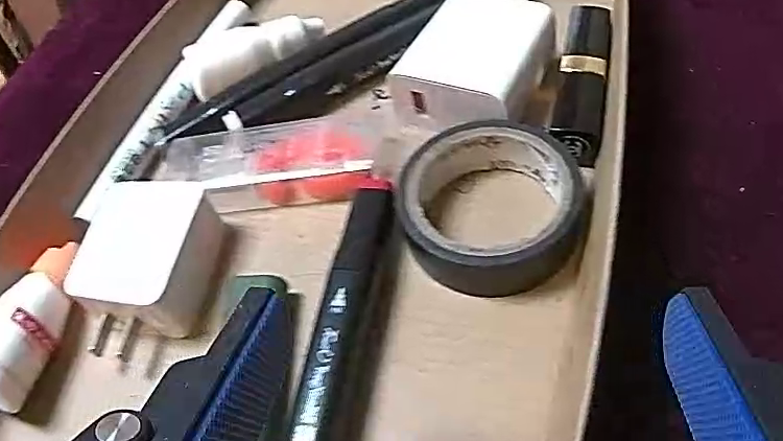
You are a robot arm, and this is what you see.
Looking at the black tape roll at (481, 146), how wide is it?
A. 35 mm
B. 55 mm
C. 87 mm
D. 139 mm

B.

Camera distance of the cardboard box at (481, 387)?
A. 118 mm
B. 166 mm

B.

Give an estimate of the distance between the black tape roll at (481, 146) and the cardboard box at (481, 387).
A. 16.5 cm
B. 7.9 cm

B.

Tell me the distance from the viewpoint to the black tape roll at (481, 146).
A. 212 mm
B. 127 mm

A.

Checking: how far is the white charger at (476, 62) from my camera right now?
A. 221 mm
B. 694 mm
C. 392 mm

A.

